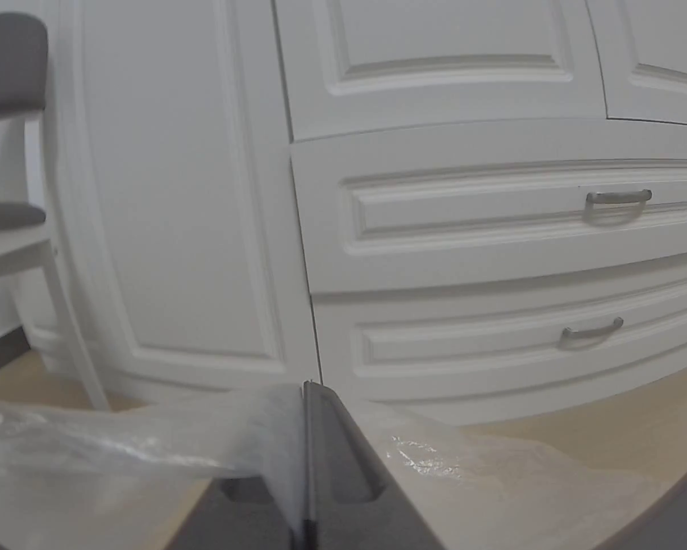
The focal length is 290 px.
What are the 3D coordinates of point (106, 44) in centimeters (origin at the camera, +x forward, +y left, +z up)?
(26.5, 34.4, 33.8)

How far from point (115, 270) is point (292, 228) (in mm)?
323

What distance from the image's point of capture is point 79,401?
0.488 m

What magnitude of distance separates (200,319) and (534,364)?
499 millimetres

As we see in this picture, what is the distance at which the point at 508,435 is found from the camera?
0.421m

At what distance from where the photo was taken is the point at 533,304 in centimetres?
36.2

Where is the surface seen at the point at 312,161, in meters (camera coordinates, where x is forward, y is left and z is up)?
(0.311, 0.033, 0.125)

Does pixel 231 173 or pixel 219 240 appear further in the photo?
pixel 219 240

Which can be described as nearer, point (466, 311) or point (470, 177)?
point (470, 177)

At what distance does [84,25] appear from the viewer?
0.249 meters

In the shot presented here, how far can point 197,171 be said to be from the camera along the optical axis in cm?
33.3

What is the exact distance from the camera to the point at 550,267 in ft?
1.083

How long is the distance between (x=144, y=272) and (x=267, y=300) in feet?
0.681

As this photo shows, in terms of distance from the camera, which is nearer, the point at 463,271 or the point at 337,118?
the point at 337,118

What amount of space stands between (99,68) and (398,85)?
1.443 feet

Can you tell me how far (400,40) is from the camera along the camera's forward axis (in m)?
0.266

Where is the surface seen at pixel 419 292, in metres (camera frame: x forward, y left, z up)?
(0.365, -0.094, -0.022)

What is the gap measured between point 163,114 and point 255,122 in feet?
0.453

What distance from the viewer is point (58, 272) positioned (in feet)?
1.099

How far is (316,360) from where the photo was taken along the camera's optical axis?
0.418m

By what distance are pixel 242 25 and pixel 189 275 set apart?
344mm
